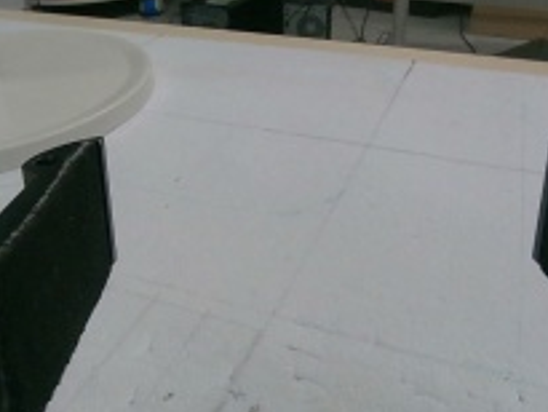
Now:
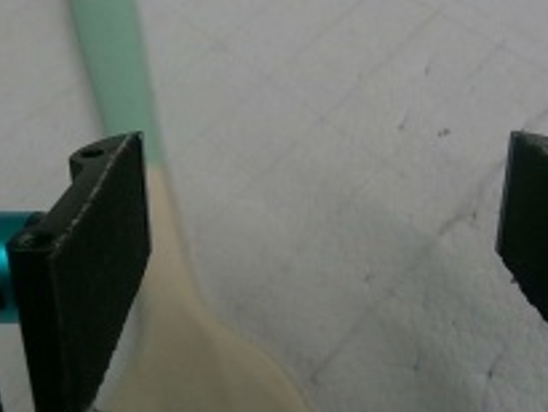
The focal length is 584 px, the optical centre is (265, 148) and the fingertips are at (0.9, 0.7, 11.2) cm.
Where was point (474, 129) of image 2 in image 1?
[193, 387]
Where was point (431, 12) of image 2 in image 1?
[149, 301]
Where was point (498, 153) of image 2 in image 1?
[215, 401]
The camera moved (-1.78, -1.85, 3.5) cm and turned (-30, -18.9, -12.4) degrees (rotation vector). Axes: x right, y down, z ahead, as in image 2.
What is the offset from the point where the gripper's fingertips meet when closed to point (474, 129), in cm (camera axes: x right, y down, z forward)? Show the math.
Same point in image 1: (193, 387)
Lens distortion: small
Corrected for the turn = (193, 387) rotated by (30, 18.9, 12.4) degrees = (375, 70)
Parallax in x = 375 - 474 = -99 px
Pixels from centre = 375 - 265 = 110 px
Depth = (focal length * move right - pixels from centre * move ahead) / parallax = (584 * (-1.78) - 110 * 3.5) / (-99) = (-1039.52 - 385) / (-99) = -1424.52 / (-99) = 14.4 cm
Right of the camera = (x - centre x) * depth / focal length = (474 - 265) * 14.4 / 584 = 5.2 cm
Down from the camera = (y - centre y) * depth / focal length = (129 - 148) * 14.4 / 584 = -0.5 cm
From the fingertips = (right, down, depth) - fingertips = (5.2, -0.5, 14.4) - (0.9, 0.7, 11.2) = (4.3, -1.2, 3.2) cm
Would the fingertips close on that exact spot? no
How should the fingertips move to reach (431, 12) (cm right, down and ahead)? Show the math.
Same point in image 1: (149, 301)
Lens distortion: small
Corrected for the turn = (149, 301) rotated by (30, 18.9, 12.4) degrees = (351, -20)
Parallax in x = 351 - 431 = -80 px
Pixels from centre = 351 - 265 = 86 px
Depth = (focal length * move right - pixels from centre * move ahead) / parallax = (584 * (-1.78) - 86 * 3.5) / (-80) = (-1039.52 - 301) / (-80) = -1340.52 / (-80) = 16.8 cm
Right of the camera = (x - centre x) * depth / focal length = (431 - 265) * 16.8 / 584 = 4.8 cm
Down from the camera = (y - centre y) * depth / focal length = (12 - 148) * 16.8 / 584 = -3.9 cm
From the fingertips = (right, down, depth) - fingertips = (4.8, -3.9, 16.8) - (0.9, 0.7, 11.2) = (3.9, -4.6, 5.6) cm
Would the fingertips close on that exact spot? no
